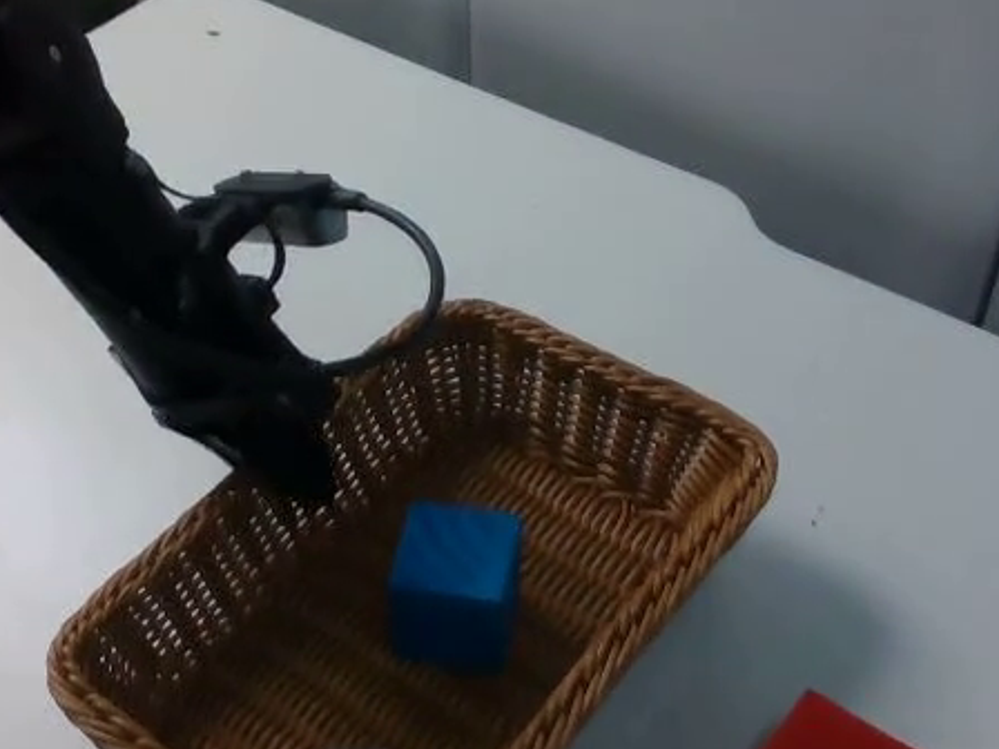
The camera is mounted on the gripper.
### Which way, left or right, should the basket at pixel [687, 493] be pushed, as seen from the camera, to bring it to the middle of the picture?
left

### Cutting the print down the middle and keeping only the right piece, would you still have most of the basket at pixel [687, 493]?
yes

